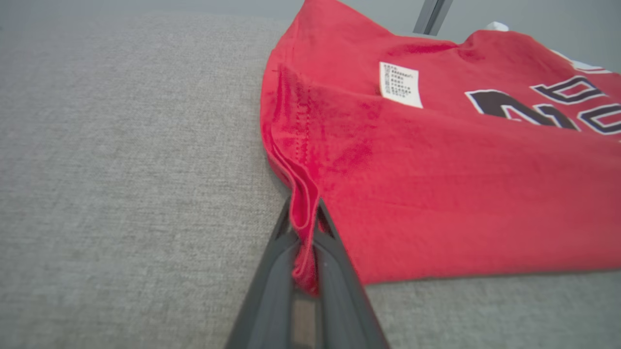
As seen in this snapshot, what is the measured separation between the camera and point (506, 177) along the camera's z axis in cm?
11.7

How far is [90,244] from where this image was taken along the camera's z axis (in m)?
0.08

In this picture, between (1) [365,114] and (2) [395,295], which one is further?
(1) [365,114]

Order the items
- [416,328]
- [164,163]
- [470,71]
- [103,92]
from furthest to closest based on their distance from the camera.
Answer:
1. [470,71]
2. [103,92]
3. [164,163]
4. [416,328]

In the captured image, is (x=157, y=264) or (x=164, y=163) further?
(x=164, y=163)

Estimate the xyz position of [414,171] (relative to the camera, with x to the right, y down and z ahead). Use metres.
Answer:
(0.050, -0.006, 0.114)

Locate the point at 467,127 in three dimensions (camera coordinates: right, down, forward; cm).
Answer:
(8.5, -3.0, 12.7)

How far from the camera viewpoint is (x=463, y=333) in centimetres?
7.9

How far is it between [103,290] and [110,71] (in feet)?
0.50

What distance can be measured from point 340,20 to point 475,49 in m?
0.13

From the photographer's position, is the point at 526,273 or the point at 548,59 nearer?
the point at 526,273

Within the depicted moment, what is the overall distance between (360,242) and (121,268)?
0.285 feet

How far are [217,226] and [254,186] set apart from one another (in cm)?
2.3

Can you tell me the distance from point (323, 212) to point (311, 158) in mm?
35

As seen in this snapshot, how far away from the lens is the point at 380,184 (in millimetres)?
108

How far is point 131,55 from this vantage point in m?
0.17

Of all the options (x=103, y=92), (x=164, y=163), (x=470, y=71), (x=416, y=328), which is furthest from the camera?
(x=470, y=71)

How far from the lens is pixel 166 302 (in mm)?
76

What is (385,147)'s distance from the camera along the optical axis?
119mm

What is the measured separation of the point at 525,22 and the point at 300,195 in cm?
76.7

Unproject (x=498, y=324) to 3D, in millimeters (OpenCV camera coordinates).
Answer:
(68, 51, 82)

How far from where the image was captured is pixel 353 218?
97 mm

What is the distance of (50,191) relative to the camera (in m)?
0.10
